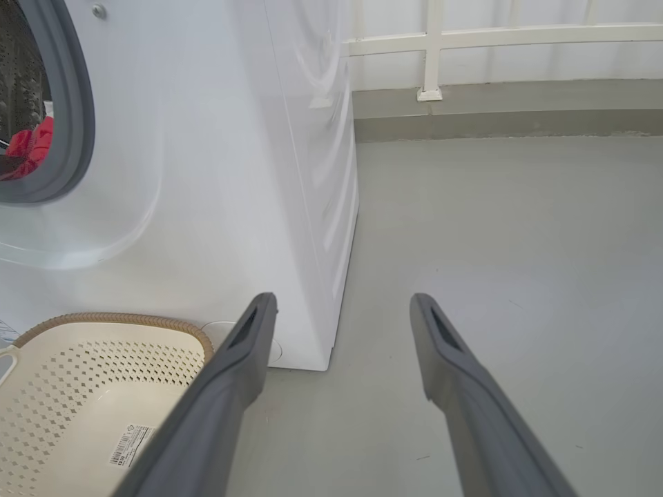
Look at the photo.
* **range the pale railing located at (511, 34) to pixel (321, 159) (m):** 0.78
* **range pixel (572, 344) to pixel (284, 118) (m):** 0.46
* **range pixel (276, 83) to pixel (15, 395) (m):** 0.48
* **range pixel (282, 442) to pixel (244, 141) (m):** 0.35
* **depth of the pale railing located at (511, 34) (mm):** 817
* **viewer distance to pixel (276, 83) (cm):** 23
